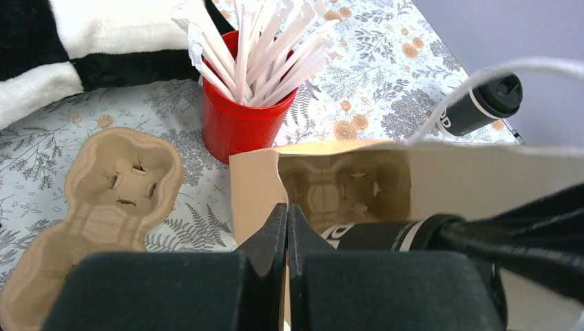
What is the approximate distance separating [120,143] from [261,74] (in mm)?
179

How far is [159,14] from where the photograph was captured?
12.42 inches

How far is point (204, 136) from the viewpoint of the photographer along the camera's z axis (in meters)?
0.41

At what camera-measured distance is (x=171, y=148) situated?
339 mm

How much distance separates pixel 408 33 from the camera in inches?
25.71

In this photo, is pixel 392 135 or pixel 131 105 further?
pixel 392 135

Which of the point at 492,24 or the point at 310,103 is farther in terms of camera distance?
the point at 492,24

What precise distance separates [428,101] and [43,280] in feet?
2.12

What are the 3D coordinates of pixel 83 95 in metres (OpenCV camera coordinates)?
(-0.290, -0.101, 0.405)

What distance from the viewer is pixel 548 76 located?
0.60 meters

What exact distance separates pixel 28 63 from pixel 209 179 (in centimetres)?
22.2

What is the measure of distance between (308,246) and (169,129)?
1.275 ft

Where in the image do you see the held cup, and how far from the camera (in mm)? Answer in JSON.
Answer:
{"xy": [386, 235], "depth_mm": 205}

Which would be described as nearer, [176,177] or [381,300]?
[381,300]

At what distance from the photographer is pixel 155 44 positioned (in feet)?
1.09

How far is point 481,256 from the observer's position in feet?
0.48

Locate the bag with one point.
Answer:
[255,178]

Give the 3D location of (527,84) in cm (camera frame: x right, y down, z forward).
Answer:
(50.8, -18.3, 63.5)

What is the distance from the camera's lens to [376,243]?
205mm

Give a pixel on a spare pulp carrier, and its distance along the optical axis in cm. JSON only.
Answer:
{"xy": [104, 207], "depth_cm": 29.9}
